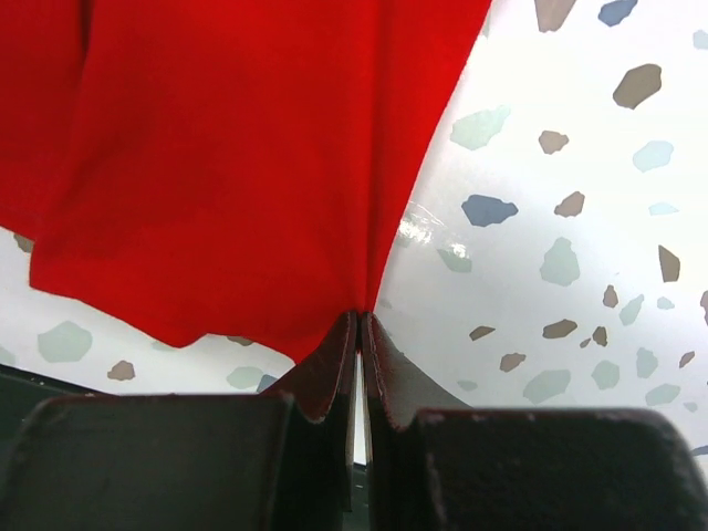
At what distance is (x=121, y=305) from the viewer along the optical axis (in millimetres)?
149

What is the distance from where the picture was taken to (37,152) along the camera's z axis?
13.0cm

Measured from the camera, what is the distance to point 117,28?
0.387 feet

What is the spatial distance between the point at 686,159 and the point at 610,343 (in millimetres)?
75

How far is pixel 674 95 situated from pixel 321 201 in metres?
0.121

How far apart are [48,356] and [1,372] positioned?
1.8 centimetres

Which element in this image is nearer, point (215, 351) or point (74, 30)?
point (74, 30)

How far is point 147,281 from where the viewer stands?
14.6cm

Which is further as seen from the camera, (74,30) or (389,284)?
(389,284)

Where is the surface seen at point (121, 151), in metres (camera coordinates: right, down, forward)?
(-0.073, -0.037, 0.131)

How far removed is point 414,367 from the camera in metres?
0.097

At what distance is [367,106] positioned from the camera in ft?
0.426

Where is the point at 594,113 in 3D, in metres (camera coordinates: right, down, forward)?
(0.076, -0.052, 0.141)

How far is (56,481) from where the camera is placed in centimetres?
3.0

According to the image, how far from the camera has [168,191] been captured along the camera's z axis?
0.449 feet

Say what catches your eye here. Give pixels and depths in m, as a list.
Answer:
- red cloth (232, 156): 0.134 m

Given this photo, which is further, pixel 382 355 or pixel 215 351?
pixel 215 351

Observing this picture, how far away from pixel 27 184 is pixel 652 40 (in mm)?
199
